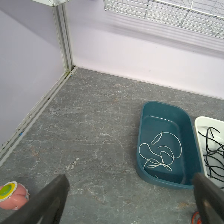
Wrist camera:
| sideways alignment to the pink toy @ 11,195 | left by 20.7 cm |
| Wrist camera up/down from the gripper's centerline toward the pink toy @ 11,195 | down |
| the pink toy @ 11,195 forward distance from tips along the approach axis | 7.9 cm |
